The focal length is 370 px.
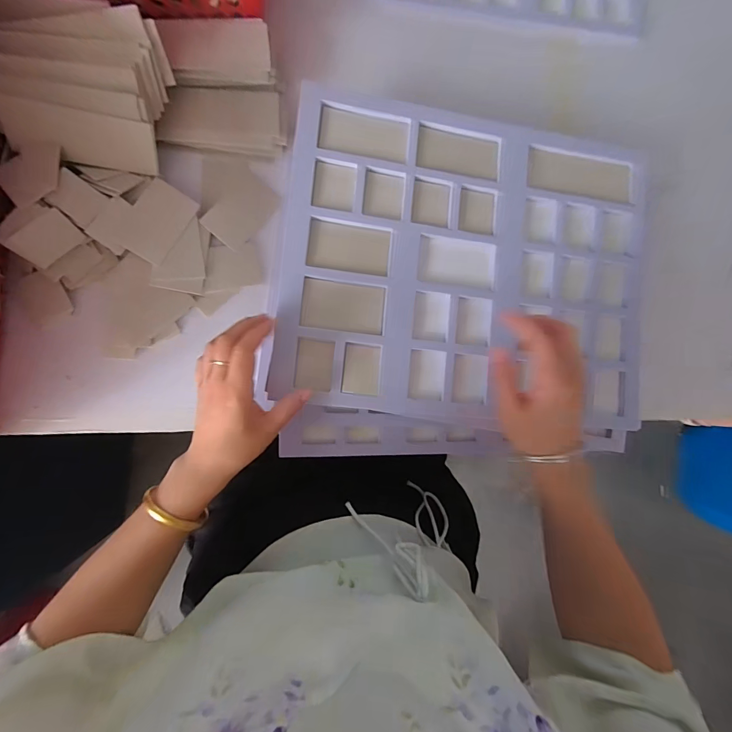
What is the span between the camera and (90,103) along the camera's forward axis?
376mm

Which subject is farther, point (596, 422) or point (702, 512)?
point (702, 512)

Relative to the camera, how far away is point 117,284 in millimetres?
424

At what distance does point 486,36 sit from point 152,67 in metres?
0.445

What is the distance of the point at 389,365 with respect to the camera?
40.3cm

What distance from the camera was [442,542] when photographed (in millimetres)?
424

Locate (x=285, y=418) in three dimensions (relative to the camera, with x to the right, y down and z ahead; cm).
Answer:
(-7.7, 5.0, 35.8)

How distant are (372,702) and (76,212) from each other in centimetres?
51.0

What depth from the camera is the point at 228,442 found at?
0.336m

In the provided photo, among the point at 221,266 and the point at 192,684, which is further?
the point at 221,266

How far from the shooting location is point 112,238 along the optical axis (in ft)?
1.347

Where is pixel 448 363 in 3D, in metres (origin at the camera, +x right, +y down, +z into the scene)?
(0.091, -0.002, 0.413)

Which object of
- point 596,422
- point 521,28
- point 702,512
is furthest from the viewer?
point 702,512

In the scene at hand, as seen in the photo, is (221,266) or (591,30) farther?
(591,30)

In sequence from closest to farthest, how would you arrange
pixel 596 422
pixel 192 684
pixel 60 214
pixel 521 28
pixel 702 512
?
1. pixel 192 684
2. pixel 60 214
3. pixel 596 422
4. pixel 521 28
5. pixel 702 512

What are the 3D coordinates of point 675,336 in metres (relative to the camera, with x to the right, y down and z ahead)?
(0.498, -0.048, 0.600)

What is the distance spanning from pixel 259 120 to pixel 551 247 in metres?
0.382

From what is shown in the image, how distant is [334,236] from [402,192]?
9.3 centimetres

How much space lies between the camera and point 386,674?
0.230 m

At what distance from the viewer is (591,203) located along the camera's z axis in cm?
44.8

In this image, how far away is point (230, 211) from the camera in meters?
0.453

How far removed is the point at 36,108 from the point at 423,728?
0.601 m

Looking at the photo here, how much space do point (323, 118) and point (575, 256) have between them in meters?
0.328
